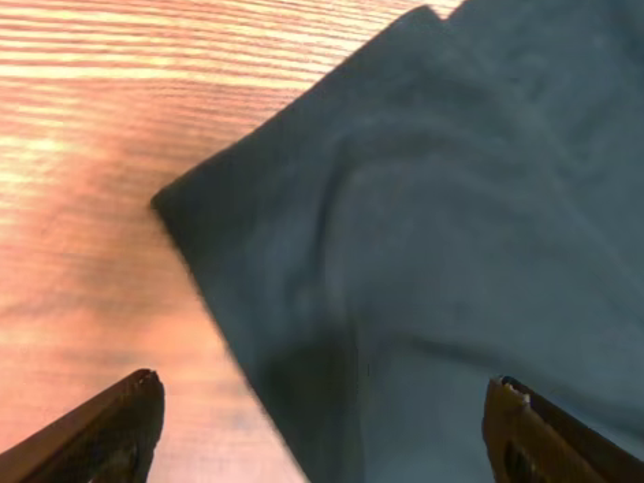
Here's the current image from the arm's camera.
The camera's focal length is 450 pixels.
**Question:** In which direction and by how much should the end effector translate sideways to align with the black cloth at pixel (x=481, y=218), in cm? Roughly is fine.
**Answer:** right 6

**Question:** what's the forward distance to the black cloth from the fingertips along the gripper's pointing direction
Report lengths in cm. Roughly is fine.
**Answer:** 9

